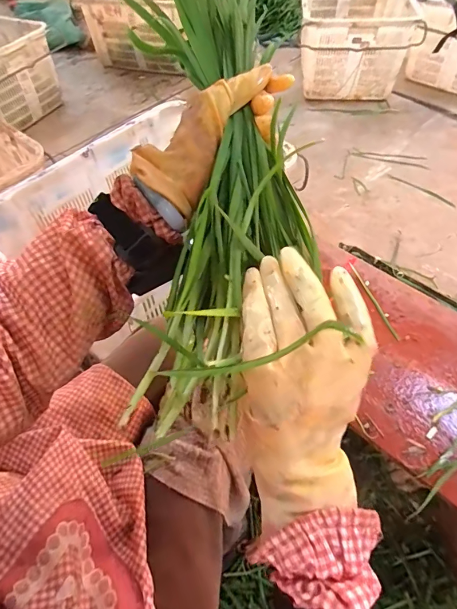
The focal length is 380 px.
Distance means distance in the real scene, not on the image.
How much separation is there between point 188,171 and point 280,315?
140mm

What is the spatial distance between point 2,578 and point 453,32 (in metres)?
2.218

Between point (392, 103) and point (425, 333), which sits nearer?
point (425, 333)

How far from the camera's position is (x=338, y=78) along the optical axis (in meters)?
1.641

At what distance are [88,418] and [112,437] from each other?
3.8 centimetres

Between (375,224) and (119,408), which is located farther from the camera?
(375,224)

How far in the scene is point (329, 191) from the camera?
1395 mm

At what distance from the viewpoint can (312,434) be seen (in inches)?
9.51

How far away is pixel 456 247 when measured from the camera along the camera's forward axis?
1.211 metres

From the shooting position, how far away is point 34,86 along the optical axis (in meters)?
1.661

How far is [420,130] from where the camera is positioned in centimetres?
158.5

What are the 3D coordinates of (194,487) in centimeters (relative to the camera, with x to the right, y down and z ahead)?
(-3.9, 20.0, 45.1)

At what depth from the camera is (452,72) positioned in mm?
1705

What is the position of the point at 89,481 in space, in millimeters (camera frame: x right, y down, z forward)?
(-152, 186, 429)

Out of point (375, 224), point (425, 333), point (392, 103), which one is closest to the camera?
point (425, 333)

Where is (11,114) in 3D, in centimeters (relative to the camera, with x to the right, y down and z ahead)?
(-103.5, -90.8, 164.5)

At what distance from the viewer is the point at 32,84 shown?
1649 mm

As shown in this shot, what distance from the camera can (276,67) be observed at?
1.983 metres

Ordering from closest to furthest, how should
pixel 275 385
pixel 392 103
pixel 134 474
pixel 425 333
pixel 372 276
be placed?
1. pixel 275 385
2. pixel 134 474
3. pixel 425 333
4. pixel 372 276
5. pixel 392 103

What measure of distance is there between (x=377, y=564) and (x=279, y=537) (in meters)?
0.617

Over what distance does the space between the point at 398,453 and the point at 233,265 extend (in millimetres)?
415

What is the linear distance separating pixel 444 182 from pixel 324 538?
4.926 ft

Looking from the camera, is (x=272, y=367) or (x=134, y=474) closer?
(x=272, y=367)
